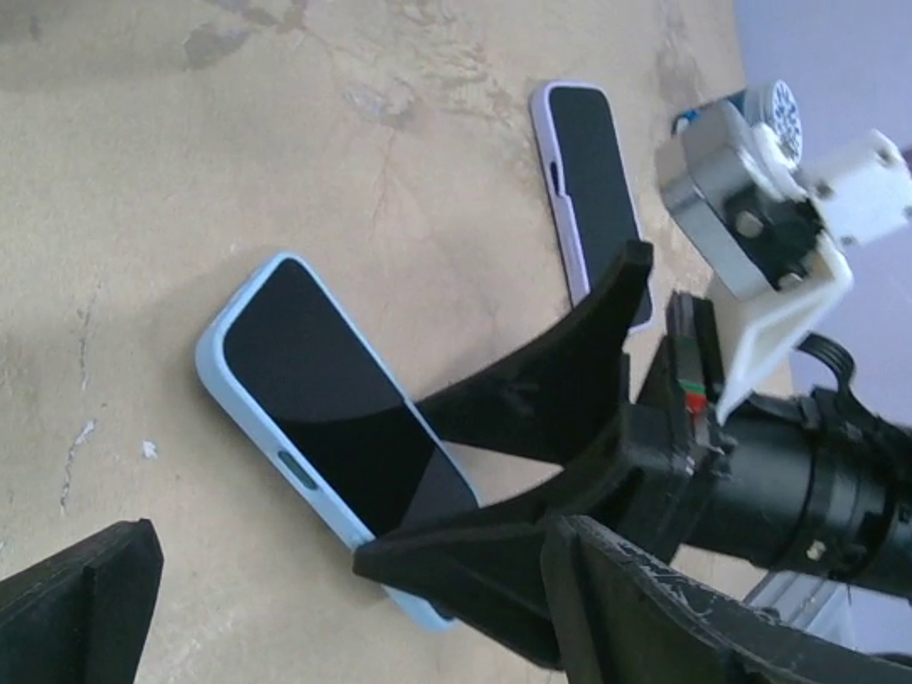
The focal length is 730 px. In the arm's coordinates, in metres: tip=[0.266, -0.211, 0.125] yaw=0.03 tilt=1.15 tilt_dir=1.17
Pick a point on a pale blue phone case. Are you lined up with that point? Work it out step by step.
Pale blue phone case: at (219, 383)
Spot straight below the gripper: (122, 528)
Offset right in the picture ≈ 0.021 m
Offset up in the picture ≈ 0.047 m
Picture right, in the arm's axes = (cos(yaw), sin(yaw)) = (cos(0.03), sin(0.03)) = (1.000, 0.030)
Picture up, in the arm's axes = (-sin(yaw), cos(yaw)) = (-0.030, 1.000)
Move = offset right * picture right + offset up * picture up = 0.021 * (1.000, 0.030) + 0.047 * (-0.030, 1.000) = (0.020, 0.048) m
Goal = tip + move = (0.266, -0.211) + (0.020, 0.048) = (0.286, -0.163) m
Distance to move = sqrt(0.020^2 + 0.048^2) = 0.052 m
Lined up (within 0.02 m)? 0.052 >= 0.02, so no
